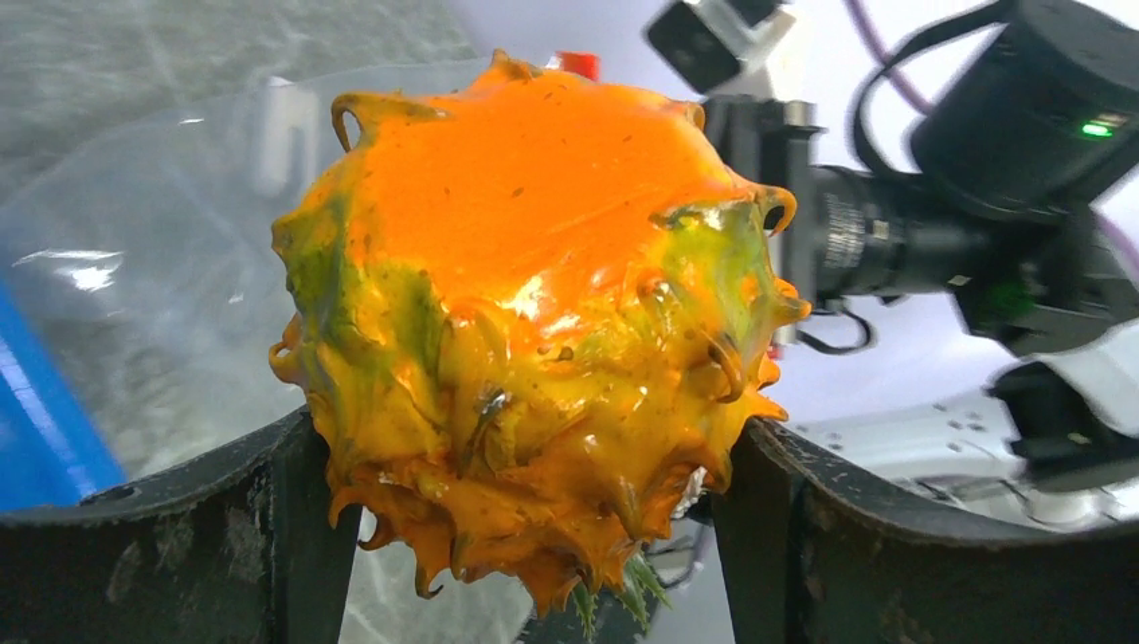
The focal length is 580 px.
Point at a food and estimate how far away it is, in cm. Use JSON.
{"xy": [543, 301], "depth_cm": 7.6}
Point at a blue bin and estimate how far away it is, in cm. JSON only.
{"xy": [57, 462], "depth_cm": 19.4}
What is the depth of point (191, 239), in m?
0.379
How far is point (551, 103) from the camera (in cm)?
9.4
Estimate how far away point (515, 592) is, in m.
0.460
